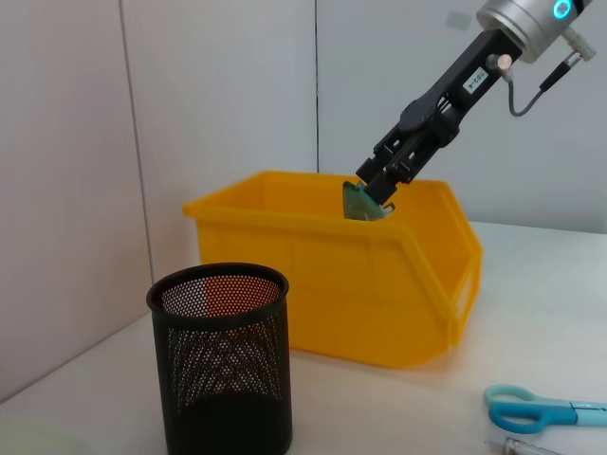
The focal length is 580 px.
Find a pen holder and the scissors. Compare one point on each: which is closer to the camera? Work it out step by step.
Pen holder: pixel (219, 360), depth ≈ 31.3 cm
Scissors: pixel (544, 409), depth ≈ 37.3 cm
Comparison: 31.3 < 37.3
Answer: pen holder
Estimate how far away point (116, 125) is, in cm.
47.6
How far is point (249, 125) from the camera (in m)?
0.68
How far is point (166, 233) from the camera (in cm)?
55.5
